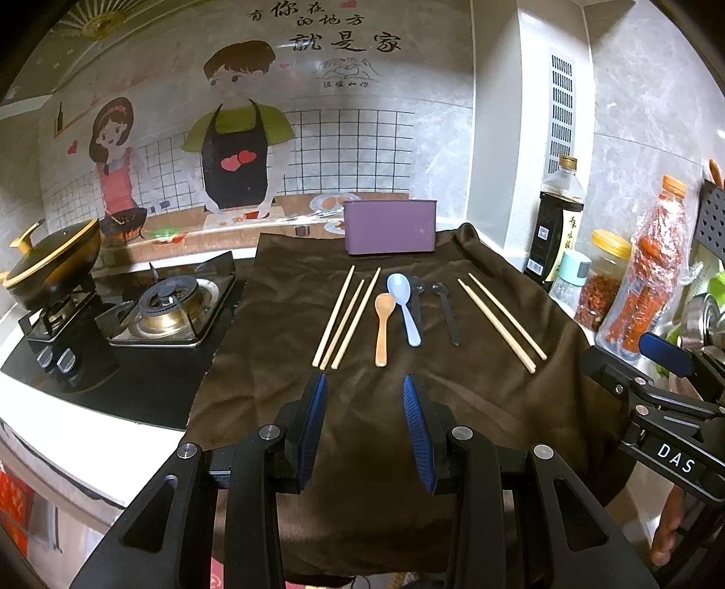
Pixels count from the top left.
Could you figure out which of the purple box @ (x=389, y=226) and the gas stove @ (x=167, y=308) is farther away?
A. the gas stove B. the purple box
B
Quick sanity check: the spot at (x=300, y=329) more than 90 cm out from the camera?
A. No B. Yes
A
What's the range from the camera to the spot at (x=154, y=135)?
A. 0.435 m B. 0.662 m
A
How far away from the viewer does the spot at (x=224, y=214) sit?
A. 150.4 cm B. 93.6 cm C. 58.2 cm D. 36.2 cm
C
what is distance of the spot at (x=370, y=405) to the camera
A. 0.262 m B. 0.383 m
A
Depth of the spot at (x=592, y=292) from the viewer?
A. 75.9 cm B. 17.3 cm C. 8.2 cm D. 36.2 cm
D
